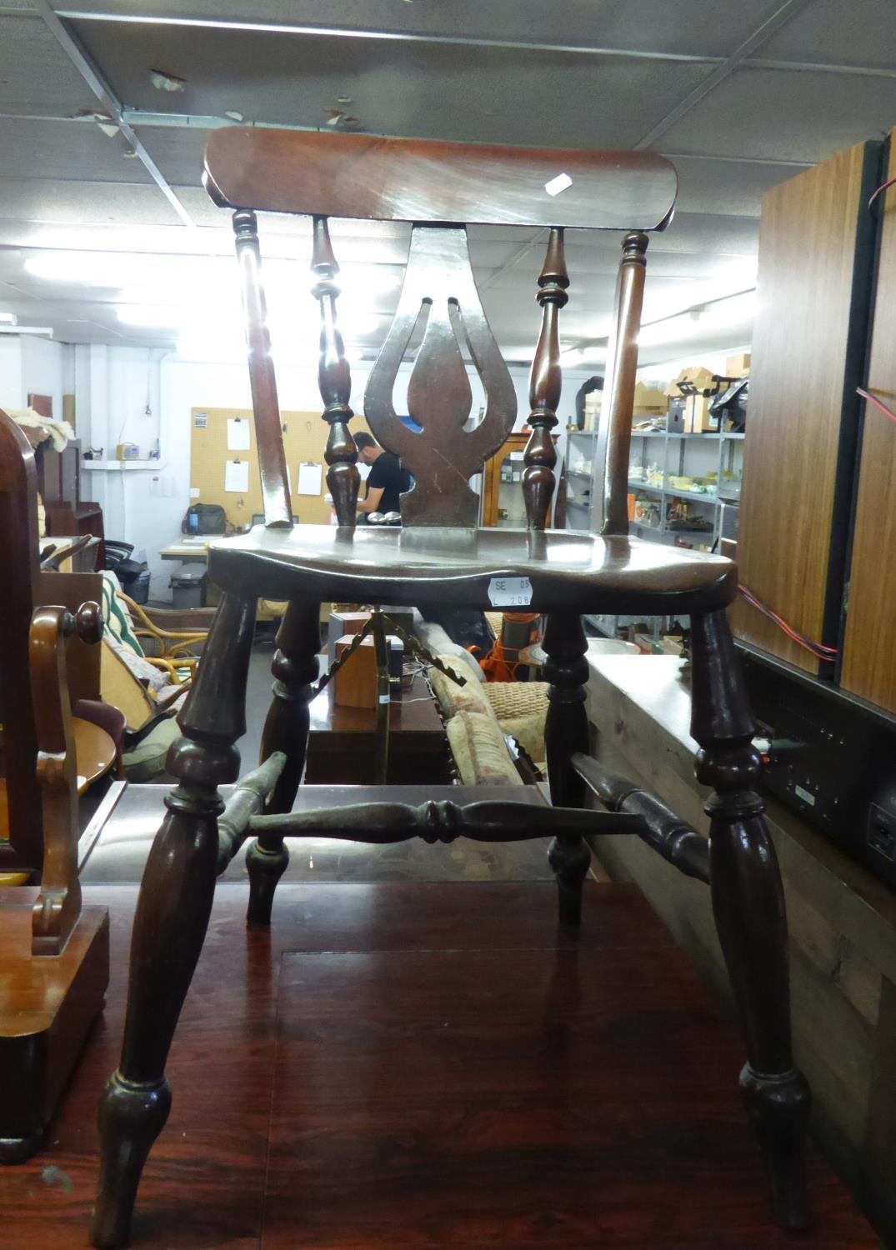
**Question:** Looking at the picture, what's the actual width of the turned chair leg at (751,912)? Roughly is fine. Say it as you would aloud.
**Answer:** Two inches

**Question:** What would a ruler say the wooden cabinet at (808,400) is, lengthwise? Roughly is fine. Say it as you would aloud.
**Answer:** Eighteen inches

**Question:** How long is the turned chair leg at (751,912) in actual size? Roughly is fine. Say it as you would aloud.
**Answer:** Eighteen inches

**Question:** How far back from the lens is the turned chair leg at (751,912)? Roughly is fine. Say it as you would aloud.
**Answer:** Thirty-nine inches

